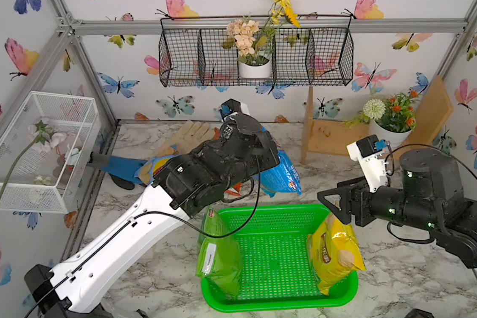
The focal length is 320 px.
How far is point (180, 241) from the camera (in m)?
0.93
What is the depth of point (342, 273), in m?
0.75
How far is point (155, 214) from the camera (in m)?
0.43
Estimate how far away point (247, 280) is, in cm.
85.9
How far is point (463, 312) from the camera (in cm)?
81.2
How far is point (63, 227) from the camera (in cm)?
98.0
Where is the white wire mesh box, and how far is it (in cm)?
(41, 164), 72.7 cm
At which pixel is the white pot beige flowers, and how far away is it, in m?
(252, 64), 0.933 m
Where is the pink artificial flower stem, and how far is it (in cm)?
(44, 139), 75.8 cm
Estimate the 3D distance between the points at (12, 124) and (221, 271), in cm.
54.9
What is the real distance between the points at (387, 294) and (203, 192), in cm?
66.3
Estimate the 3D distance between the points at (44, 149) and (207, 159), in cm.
49.7
